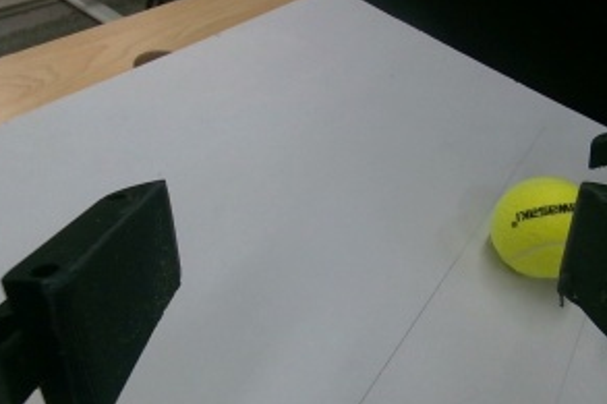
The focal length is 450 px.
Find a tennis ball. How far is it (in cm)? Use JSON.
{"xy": [533, 216], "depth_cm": 27.5}
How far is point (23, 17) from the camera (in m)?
1.51
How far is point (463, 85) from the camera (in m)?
0.47
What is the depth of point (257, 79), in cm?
39.5
